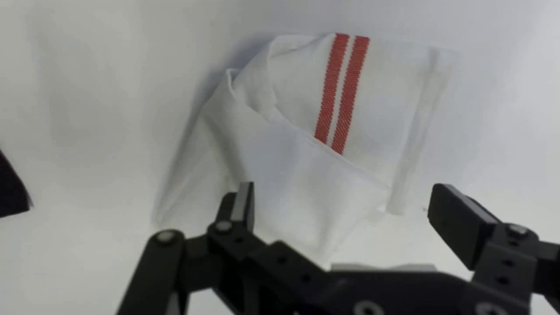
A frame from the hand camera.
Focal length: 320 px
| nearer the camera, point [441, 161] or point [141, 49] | point [141, 49] |
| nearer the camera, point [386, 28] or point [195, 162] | point [386, 28] |
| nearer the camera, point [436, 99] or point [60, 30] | point [60, 30] |
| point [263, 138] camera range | 9.1 in |
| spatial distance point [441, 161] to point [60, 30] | 12.0 in |
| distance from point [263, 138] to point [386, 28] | 4.6 in |
